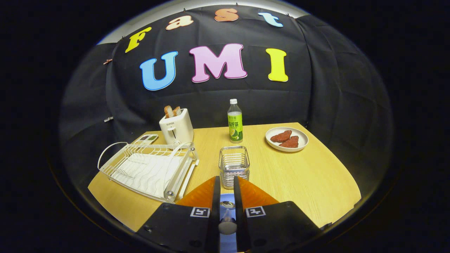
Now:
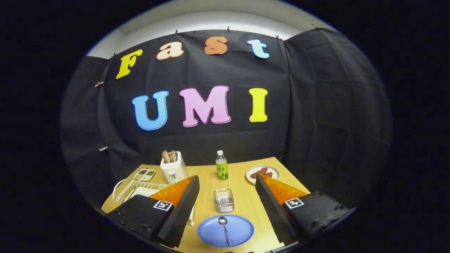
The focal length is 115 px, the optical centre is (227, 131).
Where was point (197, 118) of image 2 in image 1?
[208, 73]
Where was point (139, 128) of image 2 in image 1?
[145, 89]
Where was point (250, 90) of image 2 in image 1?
[267, 50]
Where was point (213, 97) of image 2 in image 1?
[227, 53]
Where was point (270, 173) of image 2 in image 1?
[296, 137]
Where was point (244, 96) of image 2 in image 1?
[260, 54]
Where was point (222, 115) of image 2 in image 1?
[237, 70]
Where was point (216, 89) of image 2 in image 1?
[230, 46]
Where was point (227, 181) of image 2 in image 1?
[241, 144]
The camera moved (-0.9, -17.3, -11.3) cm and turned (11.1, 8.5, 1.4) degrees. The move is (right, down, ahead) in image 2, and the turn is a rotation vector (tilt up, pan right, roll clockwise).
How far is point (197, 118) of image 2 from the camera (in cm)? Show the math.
In image 1: (208, 73)
Lens distortion: too large to triangulate
Depth ≈ 78.8 cm
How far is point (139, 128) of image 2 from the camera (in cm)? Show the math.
In image 1: (145, 89)
Lens distortion: too large to triangulate
Depth ≈ 69.7 cm
